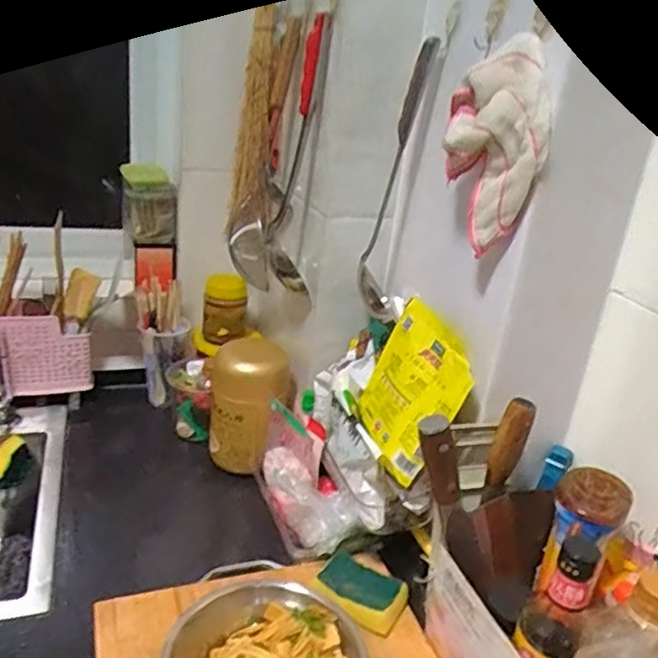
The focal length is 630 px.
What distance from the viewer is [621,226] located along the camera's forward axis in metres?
0.655

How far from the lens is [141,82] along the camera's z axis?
1.049 meters

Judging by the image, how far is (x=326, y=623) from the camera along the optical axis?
0.621 m

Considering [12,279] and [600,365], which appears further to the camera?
[12,279]

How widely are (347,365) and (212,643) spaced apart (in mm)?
359

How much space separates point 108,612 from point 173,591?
0.068 metres

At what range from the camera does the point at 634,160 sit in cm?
64.0

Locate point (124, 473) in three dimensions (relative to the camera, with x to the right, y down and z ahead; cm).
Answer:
(-33.0, 23.3, 102.1)

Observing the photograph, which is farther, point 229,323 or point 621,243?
point 229,323

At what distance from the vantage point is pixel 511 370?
26.75 inches

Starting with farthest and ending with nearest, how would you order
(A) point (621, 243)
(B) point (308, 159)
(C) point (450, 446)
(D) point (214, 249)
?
(D) point (214, 249) → (B) point (308, 159) → (A) point (621, 243) → (C) point (450, 446)

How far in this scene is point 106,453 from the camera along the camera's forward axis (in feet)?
3.424

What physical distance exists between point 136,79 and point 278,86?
0.976 ft

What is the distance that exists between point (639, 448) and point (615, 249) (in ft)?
0.689

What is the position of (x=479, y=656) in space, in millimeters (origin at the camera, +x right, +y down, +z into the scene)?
(142, 311, 599)

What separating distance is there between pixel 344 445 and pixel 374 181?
14.63 inches

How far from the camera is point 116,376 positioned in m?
1.067

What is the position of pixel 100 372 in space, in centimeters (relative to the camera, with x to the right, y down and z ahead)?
(-37.7, 7.2, 104.2)

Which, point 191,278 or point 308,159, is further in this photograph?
point 191,278

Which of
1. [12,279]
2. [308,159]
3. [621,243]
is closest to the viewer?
[621,243]

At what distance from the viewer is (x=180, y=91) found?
108.3 cm

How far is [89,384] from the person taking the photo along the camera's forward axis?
101.6 cm

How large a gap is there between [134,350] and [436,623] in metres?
0.661
